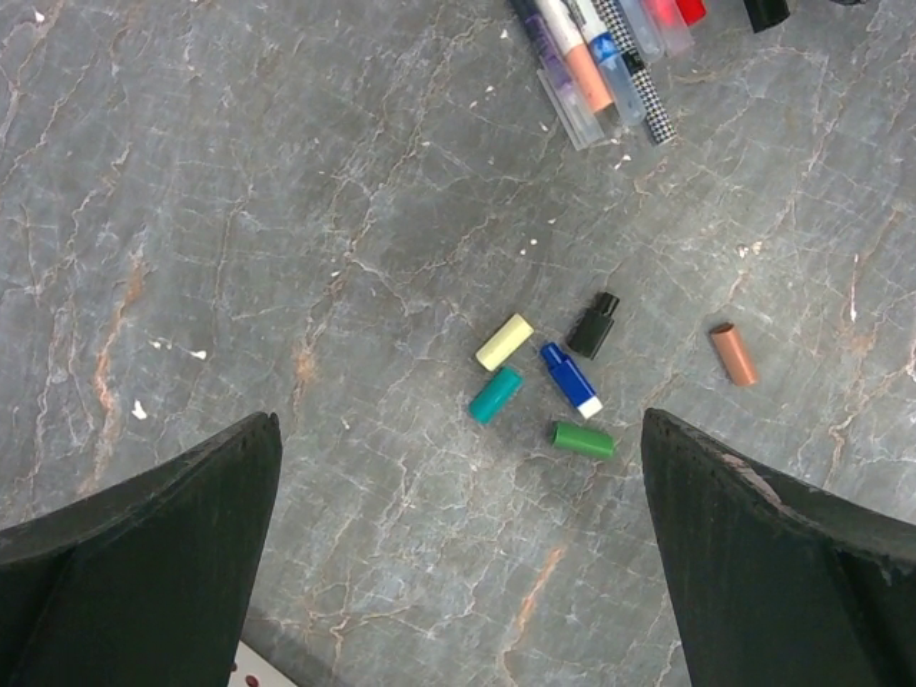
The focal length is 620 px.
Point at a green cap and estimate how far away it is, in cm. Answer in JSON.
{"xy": [576, 437], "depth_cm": 31.4}
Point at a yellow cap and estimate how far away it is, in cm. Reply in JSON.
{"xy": [513, 332], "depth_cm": 30.9}
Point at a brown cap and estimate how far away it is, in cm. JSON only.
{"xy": [727, 342], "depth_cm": 30.4}
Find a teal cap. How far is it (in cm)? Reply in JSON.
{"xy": [504, 382], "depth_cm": 31.2}
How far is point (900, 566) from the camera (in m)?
0.061
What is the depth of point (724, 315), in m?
0.312
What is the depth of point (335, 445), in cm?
33.1
